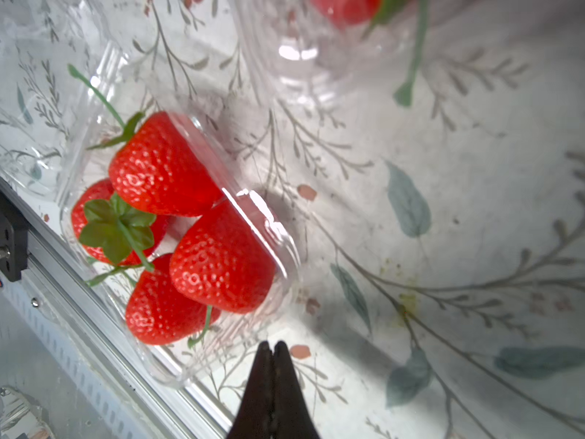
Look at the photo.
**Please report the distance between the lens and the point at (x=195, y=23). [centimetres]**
10

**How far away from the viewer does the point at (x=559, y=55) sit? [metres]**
0.07

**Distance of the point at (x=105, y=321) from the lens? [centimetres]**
18

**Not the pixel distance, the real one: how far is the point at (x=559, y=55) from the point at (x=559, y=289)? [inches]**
2

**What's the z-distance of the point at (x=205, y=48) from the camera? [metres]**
0.10

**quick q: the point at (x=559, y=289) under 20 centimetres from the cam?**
Yep

